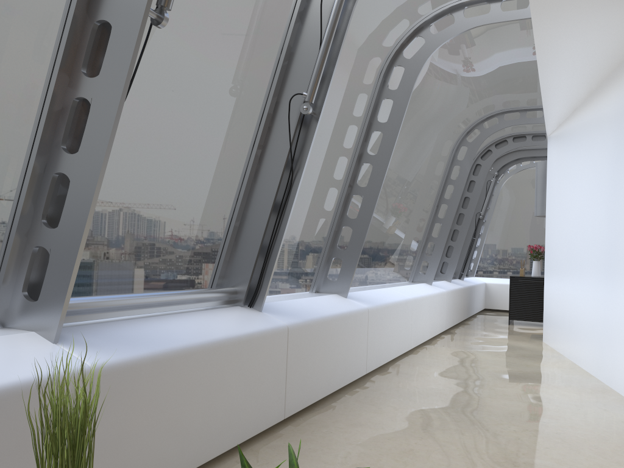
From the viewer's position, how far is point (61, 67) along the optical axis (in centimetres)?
202

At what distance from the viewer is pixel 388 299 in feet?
18.1

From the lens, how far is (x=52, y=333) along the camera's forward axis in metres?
2.03

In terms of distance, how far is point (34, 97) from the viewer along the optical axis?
6.60 ft

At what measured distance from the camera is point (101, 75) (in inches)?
78.7

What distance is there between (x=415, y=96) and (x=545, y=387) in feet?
10.2

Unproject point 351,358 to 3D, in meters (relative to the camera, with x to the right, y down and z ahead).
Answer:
(0.32, 1.01, 4.37)

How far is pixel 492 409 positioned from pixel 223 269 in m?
2.22

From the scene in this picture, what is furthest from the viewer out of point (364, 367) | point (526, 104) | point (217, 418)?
point (526, 104)

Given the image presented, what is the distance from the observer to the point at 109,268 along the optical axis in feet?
8.59

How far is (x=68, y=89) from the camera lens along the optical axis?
2.07m

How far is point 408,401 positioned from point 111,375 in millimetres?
2638

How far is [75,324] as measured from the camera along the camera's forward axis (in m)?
2.31

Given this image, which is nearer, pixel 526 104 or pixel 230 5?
pixel 230 5

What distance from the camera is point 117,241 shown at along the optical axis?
2608 millimetres

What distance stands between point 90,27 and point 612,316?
15.6ft

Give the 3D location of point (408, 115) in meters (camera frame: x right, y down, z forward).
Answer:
(1.02, -1.26, 5.73)

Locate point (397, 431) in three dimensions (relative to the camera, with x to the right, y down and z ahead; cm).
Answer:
(53, 123, 335)

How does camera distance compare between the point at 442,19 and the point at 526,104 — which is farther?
the point at 526,104

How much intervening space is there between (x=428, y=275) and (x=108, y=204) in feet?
20.3

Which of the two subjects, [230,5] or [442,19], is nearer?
[230,5]

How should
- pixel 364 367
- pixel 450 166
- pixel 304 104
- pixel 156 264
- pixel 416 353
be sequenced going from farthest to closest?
pixel 450 166, pixel 416 353, pixel 364 367, pixel 304 104, pixel 156 264

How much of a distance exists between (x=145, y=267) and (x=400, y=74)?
330 cm
